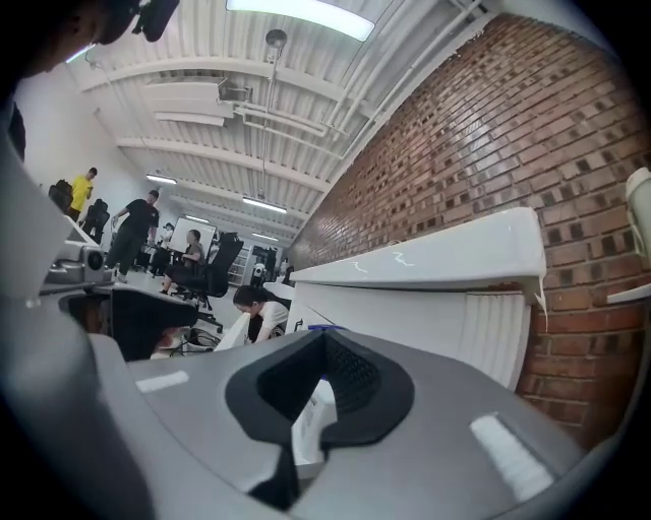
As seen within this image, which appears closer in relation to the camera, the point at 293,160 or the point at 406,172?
the point at 406,172

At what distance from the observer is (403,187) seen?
2.795 ft

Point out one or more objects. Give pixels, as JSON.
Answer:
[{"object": "bottle", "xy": [307, 419]}]

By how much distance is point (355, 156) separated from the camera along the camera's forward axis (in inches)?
69.81

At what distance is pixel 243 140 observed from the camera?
6.843 ft

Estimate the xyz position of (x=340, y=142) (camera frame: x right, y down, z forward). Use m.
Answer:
(0.198, -1.641, 1.874)

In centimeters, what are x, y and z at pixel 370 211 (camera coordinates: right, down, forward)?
(35.3, -36.9, 116.6)

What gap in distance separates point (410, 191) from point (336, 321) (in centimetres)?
83.9

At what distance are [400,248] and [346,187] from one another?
1911mm

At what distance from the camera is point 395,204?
2.953 feet

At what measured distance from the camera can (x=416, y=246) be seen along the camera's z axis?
144 millimetres

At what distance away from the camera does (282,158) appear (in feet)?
8.096

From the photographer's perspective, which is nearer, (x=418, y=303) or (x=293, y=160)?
(x=418, y=303)

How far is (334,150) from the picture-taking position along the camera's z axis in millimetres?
2036

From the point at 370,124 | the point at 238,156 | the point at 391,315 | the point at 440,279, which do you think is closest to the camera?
the point at 440,279

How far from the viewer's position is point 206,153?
2159mm

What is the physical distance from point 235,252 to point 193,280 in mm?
591

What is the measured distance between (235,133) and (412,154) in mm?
2747
